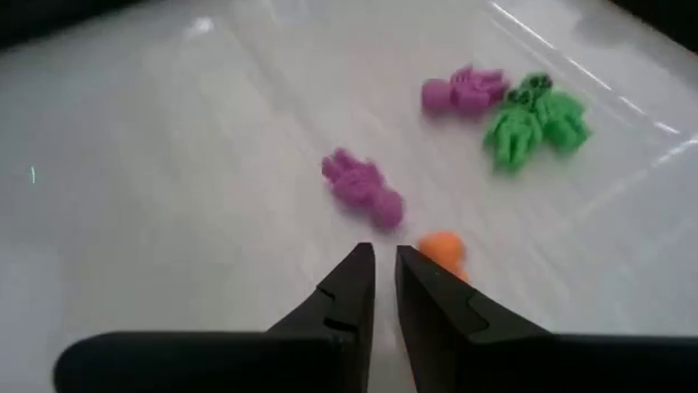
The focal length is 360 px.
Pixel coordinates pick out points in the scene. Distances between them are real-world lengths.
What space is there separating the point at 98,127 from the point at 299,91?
0.10 metres

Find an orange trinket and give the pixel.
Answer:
[444,251]

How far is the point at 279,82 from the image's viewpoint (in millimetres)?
185

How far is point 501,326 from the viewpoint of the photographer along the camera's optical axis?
0.06 meters

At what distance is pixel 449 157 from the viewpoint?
0.16 m

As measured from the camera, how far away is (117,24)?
0.699ft

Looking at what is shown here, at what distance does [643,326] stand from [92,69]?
27.9 cm

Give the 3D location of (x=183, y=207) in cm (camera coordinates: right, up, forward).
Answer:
(-7.2, -0.5, 15.7)

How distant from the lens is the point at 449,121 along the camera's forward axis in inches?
6.55

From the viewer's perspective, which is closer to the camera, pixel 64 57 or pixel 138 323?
pixel 138 323

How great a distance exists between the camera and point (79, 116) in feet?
0.60

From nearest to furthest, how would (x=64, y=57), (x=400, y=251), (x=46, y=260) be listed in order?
(x=400, y=251) → (x=46, y=260) → (x=64, y=57)

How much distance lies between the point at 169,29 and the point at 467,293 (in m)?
0.22

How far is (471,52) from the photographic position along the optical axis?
185mm

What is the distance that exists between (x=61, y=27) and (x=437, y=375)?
10.70 inches

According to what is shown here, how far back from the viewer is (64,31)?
21.3cm

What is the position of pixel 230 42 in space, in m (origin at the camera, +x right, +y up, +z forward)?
(-0.067, 0.086, 0.202)

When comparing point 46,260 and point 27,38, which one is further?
point 27,38
